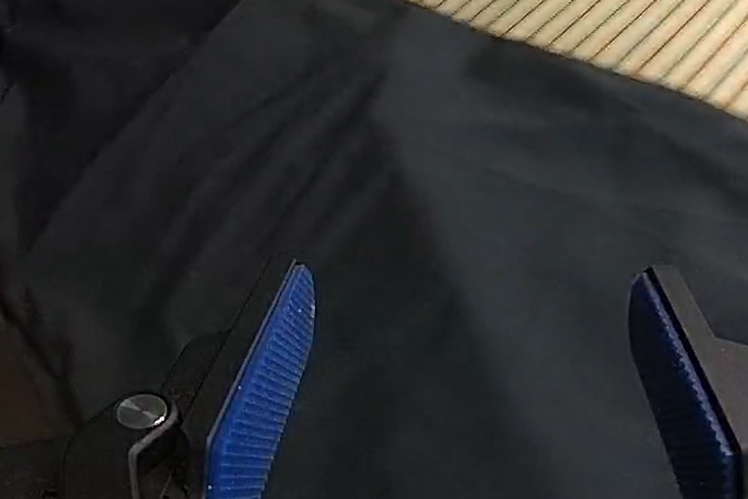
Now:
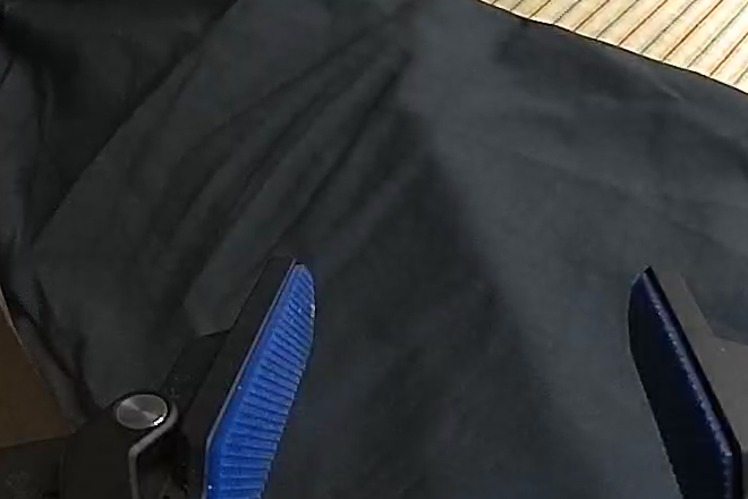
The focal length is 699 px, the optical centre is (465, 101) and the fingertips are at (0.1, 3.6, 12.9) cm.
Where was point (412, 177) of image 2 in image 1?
[382, 190]
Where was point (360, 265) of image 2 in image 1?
[330, 277]
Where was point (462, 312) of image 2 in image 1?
[423, 322]
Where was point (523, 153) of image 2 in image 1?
[491, 166]
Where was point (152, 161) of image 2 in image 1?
[138, 176]
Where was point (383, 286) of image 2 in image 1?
[350, 296]
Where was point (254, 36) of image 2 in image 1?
[236, 56]
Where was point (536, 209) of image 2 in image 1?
[502, 220]
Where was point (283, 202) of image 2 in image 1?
[259, 216]
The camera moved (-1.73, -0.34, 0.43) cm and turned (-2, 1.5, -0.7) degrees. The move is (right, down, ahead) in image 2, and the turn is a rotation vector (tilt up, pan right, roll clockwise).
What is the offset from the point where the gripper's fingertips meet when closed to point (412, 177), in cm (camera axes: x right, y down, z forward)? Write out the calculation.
In image 1: (382, 190)
Lens distortion: small
With the camera's turn undone = (382, 190) rotated by (2, -1.5, 0.7) degrees = (363, 164)
Shift in x = 363 − 412 = -49 px
Pixels from centre = 363 − 465 = -102 px
Depth = (focal length × move right − pixels from centre × move ahead) ÷ shift = (699 × (-1.73) − (-102) × 0.43) ÷ (-49) = (-1209.27 − (-43.86)) ÷ (-49) = -1165.41 ÷ (-49) = 23.8 cm
Right of the camera = (x − centre x) × depth ÷ focal length = (412 − 465) × 23.8 ÷ 699 = -1.8 cm
Down from the camera = (y − centre y) × depth ÷ focal length = (177 − 101) × 23.8 ÷ 699 = 2.6 cm
Offset = (right, down, depth) − fingertips = (-1.8, 2.6, 23.8) − (0.1, 3.6, 12.9) = (-1.9, -1.0, 10.9) cm
Between the fingers? no
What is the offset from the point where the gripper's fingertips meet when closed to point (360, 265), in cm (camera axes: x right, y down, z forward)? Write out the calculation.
In image 1: (330, 277)
Lens distortion: small
With the camera's turn undone = (330, 277) rotated by (2, -1.5, 0.7) degrees = (310, 250)
Shift in x = 310 − 360 = -50 px
Pixels from centre = 310 − 465 = -155 px
Depth = (focal length × move right − pixels from centre × move ahead) ÷ shift = (699 × (-1.73) − (-155) × 0.43) ÷ (-50) = (-1209.27 − (-66.65)) ÷ (-50) = -1142.62 ÷ (-50) = 22.9 cm
Right of the camera ≈ -3.5 cm
Down from the camera ≈ 5.5 cm
Offset = (right, down, depth) − fingertips = (-3.5, 5.5, 22.9) − (0.1, 3.6, 12.9) = (-3.6, 1.9, 10.0) cm
Between the fingers? no
